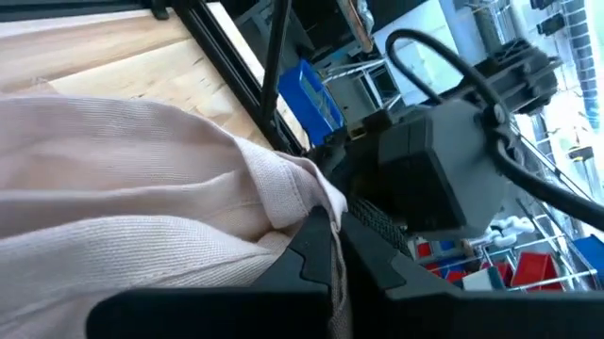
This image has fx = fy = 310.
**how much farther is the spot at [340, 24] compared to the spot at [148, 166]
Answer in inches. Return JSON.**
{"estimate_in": 109.9}

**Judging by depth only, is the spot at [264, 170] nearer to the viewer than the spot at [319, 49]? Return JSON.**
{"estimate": true}

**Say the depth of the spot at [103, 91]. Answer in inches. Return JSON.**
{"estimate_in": 12.0}

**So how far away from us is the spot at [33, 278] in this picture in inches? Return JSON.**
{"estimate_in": 3.2}

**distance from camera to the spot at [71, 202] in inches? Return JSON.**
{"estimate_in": 4.2}

